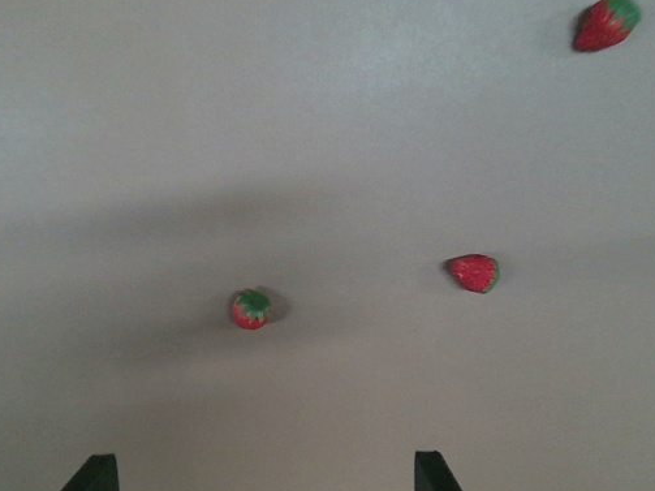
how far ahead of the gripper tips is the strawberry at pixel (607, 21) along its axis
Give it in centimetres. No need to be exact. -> That'd be 19cm.
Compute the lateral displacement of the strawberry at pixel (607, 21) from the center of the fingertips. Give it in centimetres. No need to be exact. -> 22cm right, roughly.
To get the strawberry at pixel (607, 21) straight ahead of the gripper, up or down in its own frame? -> It's up in the gripper's frame.
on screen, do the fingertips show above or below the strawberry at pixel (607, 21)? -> In the picture, the fingertips are below the strawberry at pixel (607, 21).
